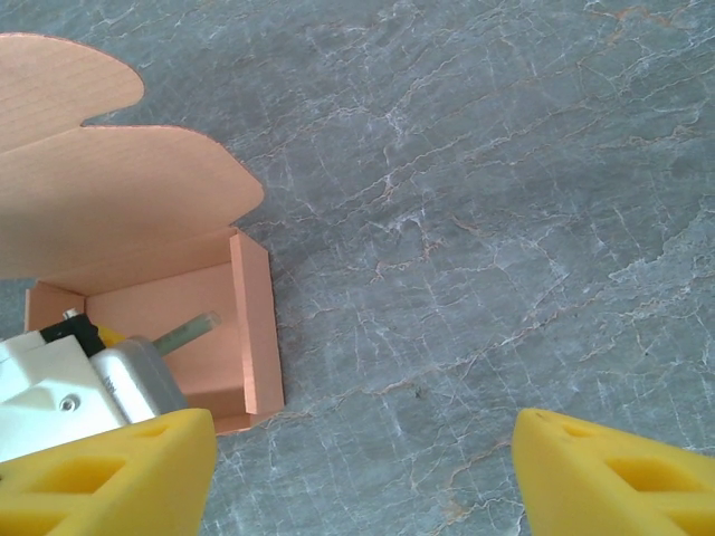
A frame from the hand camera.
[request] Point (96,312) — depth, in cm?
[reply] 31.2 centimetres
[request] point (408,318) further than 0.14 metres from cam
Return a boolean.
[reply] true
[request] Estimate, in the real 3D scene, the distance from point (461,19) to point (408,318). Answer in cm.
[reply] 20.3 centimetres
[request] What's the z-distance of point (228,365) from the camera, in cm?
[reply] 27.8 centimetres
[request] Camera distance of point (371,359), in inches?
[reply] 10.1 inches
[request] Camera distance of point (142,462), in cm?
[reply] 6.8 centimetres
